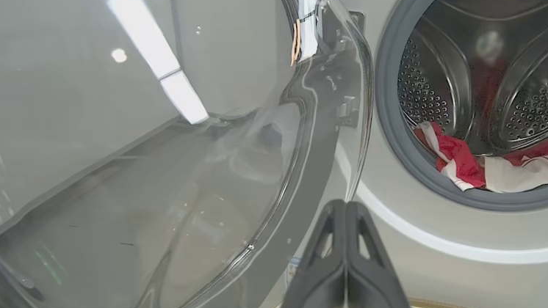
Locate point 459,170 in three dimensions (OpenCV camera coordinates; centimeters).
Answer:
(24.6, 2.2, 44.1)

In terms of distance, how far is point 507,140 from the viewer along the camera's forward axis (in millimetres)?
673

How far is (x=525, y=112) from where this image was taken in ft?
2.096

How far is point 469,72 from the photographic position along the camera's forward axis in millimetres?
655

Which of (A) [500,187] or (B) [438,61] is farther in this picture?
(B) [438,61]

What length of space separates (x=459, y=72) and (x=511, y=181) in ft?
1.040

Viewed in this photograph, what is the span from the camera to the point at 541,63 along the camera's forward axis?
1.936 ft

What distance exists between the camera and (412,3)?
1.229 feet

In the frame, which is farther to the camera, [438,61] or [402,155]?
[438,61]

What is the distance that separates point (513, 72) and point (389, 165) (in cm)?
37.6

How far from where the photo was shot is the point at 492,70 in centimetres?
63.1

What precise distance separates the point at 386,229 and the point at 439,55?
1.319 feet

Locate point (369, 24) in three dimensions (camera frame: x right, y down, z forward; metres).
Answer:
(0.109, -0.148, 0.404)

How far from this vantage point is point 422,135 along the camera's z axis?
505 mm

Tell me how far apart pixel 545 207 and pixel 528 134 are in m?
0.345

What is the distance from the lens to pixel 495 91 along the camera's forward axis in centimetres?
64.1

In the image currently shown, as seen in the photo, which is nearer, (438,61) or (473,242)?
(473,242)

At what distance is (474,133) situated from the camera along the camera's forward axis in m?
0.704

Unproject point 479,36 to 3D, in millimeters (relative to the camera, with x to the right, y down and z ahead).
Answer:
(383, -226, 623)

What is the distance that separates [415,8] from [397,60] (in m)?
0.058

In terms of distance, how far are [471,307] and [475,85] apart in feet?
1.405
